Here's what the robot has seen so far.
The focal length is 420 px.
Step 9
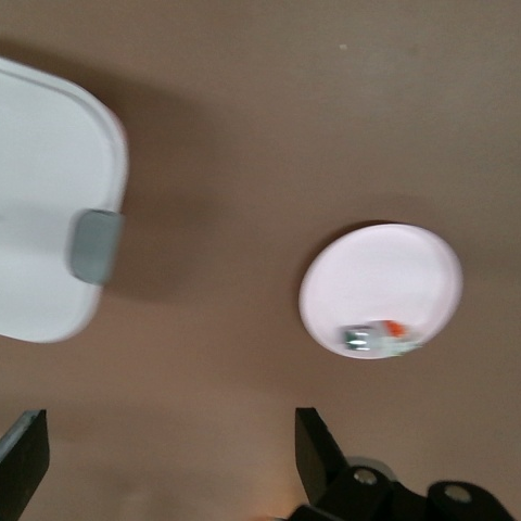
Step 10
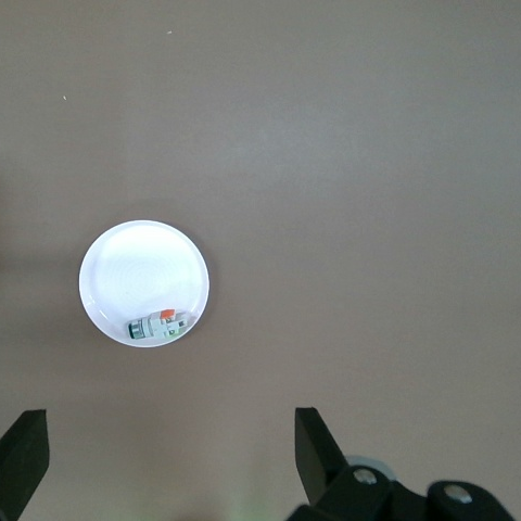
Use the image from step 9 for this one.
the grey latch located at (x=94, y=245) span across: 0.038 m
